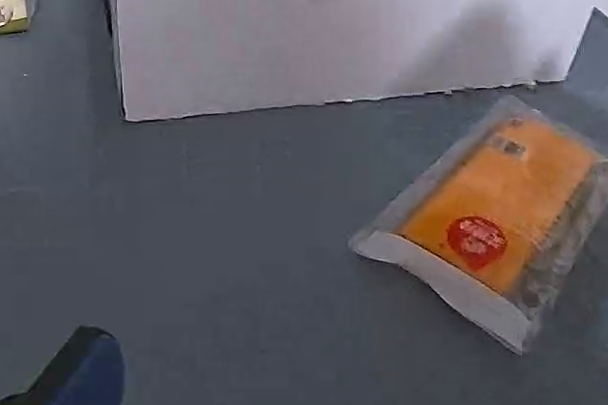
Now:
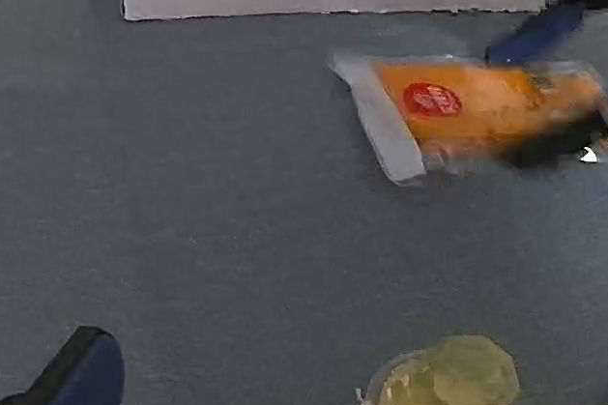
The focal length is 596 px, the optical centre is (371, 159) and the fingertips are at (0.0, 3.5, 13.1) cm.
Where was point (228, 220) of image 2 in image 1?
[226, 327]
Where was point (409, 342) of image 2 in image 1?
out of view
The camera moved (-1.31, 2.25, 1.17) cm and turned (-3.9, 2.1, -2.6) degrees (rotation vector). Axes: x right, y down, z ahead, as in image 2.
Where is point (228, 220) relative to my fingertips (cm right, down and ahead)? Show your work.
Same point in image 1: (226, 327)
Lens distortion: too large to triangulate
Estimated depth ~ 20.0 cm
Right of the camera = (x - centre x) * depth / focal length = (228 - 371) * 20.0 / 596 = -4.8 cm
Down from the camera = (y - centre y) * depth / focal length = (220 - 159) * 20.0 / 596 = 2.0 cm
Offset = (right, down, depth) - fingertips = (-4.8, 2.0, 20.0) - (0.0, 3.5, 13.1) = (-4.8, -1.5, 6.9) cm
Would the fingertips close on that exact spot? no
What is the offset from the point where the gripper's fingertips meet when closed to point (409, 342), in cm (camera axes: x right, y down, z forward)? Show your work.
Same point in image 1: out of view, so can't triangulate
Estimated depth ~ 18.3 cm
Right of the camera ~ 1.2 cm
Down from the camera ~ 5.8 cm
Offset = (right, down, depth) - fingertips = (1.2, 5.8, 18.3) - (0.0, 3.5, 13.1) = (1.2, 2.3, 5.2) cm
Would the fingertips close on that exact spot? no
